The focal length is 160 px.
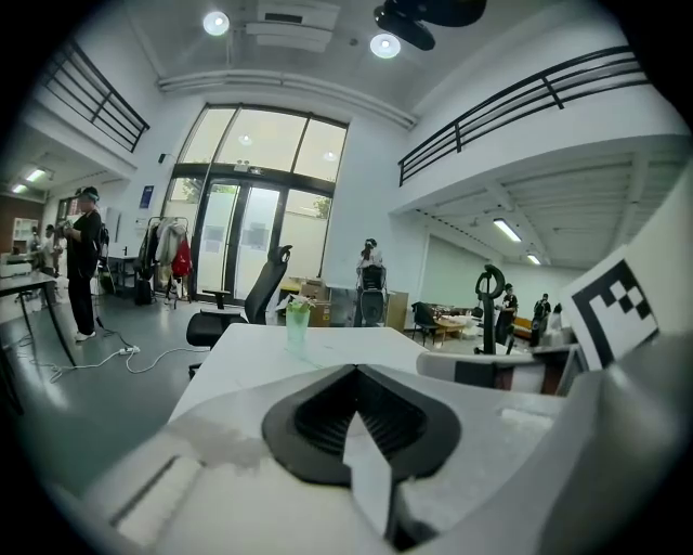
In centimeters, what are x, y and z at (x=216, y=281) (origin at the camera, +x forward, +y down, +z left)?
(261.9, 2.3, 259.5)

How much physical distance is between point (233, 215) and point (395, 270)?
11.210ft

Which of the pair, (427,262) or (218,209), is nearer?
(218,209)

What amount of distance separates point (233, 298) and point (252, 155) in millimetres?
2858

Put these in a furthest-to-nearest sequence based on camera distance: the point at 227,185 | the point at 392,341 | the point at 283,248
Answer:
the point at 227,185, the point at 283,248, the point at 392,341

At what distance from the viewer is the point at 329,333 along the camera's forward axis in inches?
25.02

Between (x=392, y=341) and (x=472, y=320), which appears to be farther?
(x=472, y=320)

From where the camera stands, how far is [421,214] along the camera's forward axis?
340.0cm

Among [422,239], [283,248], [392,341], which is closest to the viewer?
[392,341]

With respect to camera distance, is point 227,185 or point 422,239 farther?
point 422,239

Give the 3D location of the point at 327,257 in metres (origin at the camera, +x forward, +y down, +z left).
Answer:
(2.943, -0.414, 0.429)

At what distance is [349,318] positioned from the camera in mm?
2798

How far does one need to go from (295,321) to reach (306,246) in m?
2.77

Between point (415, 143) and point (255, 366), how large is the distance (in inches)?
164.34

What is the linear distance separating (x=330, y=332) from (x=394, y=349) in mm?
262

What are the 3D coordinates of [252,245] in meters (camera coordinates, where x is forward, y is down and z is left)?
(2.766, -0.650, 1.844)

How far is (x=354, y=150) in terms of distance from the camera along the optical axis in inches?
110.27

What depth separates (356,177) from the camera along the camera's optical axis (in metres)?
2.90

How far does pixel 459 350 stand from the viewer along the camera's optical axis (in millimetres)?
2936

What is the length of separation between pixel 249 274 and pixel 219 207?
4.759 ft

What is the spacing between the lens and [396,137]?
3.00 m

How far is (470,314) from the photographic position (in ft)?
14.28

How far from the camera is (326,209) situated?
3.09m
